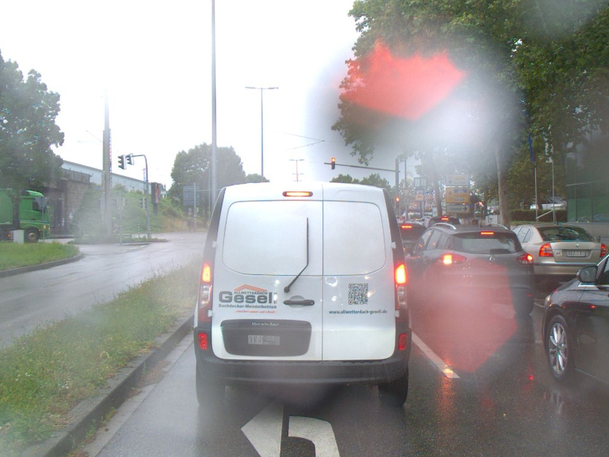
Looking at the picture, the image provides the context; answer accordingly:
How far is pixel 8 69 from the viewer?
31747mm

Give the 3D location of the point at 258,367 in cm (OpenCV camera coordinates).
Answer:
(-34, 99, 542)

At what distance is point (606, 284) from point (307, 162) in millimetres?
2756

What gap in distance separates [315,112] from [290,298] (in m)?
1.36

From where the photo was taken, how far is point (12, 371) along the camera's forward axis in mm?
6119

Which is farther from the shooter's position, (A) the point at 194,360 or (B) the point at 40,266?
(B) the point at 40,266

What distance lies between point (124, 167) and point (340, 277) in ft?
188

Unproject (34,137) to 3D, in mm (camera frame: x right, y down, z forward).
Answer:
(-11857, -3807, 31864)

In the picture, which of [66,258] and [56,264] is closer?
[56,264]

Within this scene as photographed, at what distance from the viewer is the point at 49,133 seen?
31623mm

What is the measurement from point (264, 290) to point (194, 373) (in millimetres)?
781

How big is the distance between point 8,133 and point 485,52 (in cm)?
2269

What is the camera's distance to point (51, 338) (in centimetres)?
838

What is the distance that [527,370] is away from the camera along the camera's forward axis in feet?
36.6

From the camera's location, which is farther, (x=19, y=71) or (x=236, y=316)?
(x=19, y=71)

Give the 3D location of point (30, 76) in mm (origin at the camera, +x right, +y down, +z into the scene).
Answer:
(-11962, -6328, 31608)

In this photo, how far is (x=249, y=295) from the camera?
17.9ft

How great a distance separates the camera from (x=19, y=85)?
103ft

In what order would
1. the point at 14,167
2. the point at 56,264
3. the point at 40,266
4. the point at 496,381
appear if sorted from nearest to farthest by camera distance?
the point at 496,381
the point at 40,266
the point at 56,264
the point at 14,167

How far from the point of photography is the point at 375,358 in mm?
5480

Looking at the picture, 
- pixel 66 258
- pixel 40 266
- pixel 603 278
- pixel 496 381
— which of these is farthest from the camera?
pixel 66 258

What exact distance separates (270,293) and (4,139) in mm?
32478

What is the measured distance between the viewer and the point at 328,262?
216 inches
